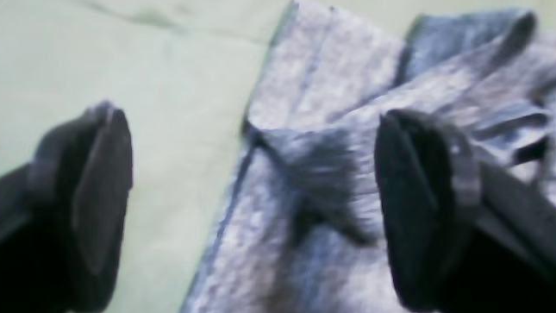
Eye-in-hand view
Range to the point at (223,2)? 0.181m
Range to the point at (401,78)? 0.182m
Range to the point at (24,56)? 0.156m
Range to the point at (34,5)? 0.164m
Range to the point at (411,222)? 0.084m
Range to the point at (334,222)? 0.151m
